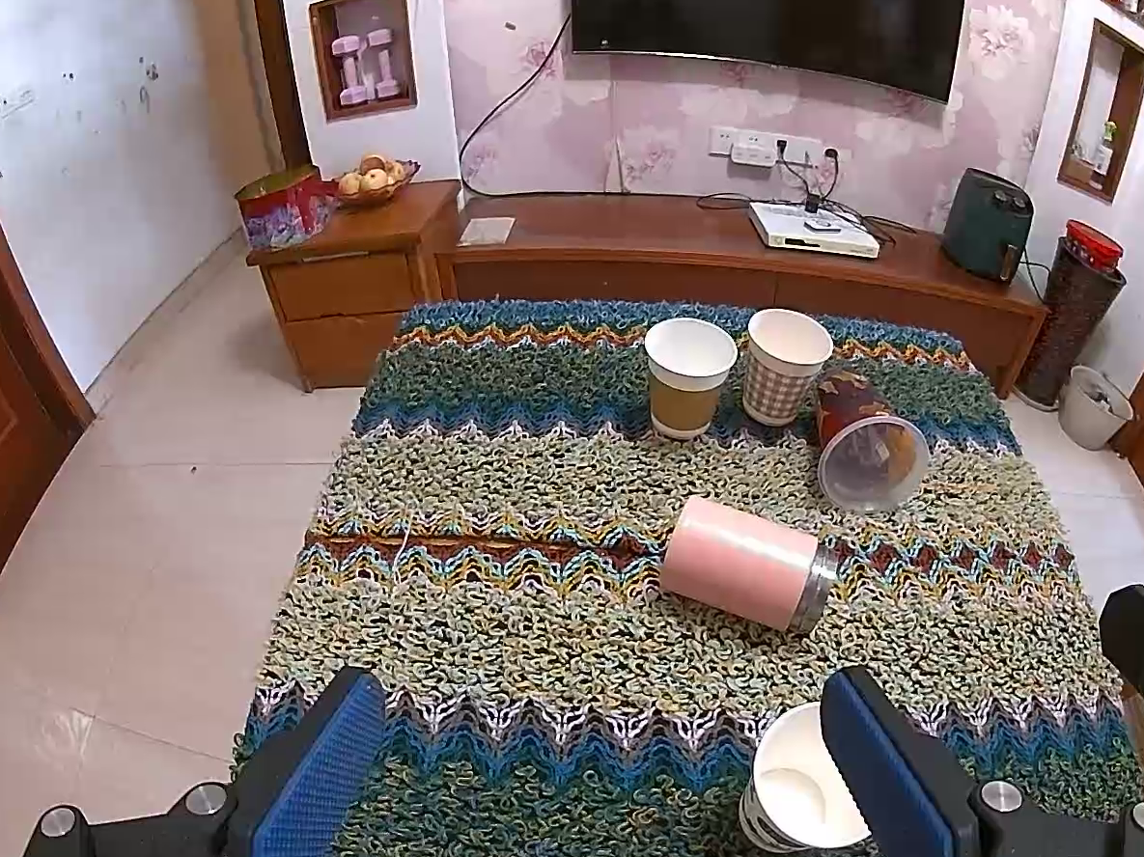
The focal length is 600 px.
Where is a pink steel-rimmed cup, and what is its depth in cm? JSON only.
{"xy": [740, 563], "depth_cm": 35.0}
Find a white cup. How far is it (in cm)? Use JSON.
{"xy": [793, 783], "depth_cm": 25.6}
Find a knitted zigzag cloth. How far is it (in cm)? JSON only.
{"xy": [555, 793], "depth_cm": 31.6}
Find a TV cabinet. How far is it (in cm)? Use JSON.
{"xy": [730, 257], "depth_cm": 134.9}
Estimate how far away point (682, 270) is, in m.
1.378
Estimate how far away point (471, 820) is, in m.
0.304
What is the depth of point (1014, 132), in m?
1.230
